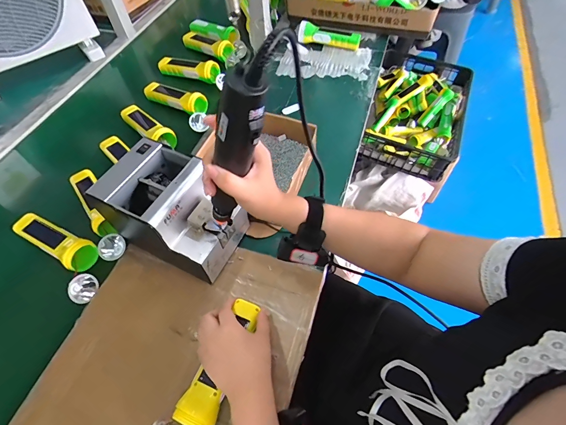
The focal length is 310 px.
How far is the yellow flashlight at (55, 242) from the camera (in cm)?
53.9
